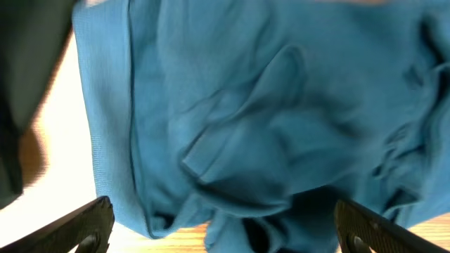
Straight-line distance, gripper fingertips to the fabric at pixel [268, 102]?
10.5 cm.

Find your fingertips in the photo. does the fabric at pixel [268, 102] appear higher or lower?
Higher.

